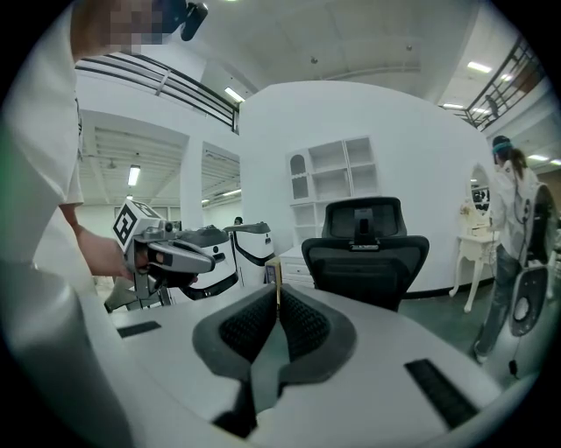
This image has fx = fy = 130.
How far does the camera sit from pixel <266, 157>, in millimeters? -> 1930
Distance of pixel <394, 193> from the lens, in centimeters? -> 109.6
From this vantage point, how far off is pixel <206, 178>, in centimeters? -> 361.2
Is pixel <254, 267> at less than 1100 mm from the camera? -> no
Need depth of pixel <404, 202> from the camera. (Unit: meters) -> 1.058
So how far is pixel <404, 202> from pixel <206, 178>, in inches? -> 177.3
